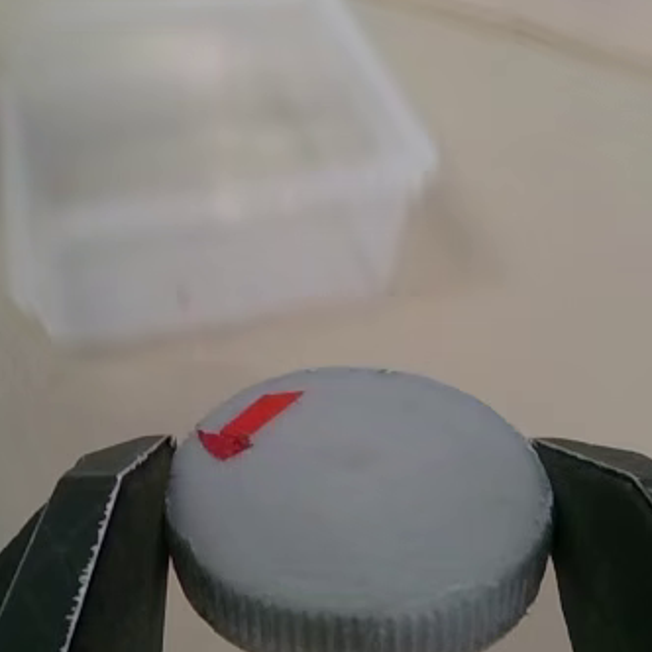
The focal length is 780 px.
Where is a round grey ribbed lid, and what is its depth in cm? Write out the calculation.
Location: (362, 509)
Endpoints: (169, 521), (548, 521)
Size in the image = 548 - 169 = 379 px
Actual size: about 4.3 cm
Distance from the camera = focal length * actual size / size in the image = 780 * 4.3 / 379 = 8.8 cm
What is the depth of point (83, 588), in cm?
6.5
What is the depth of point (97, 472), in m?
0.082
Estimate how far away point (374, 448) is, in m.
0.096
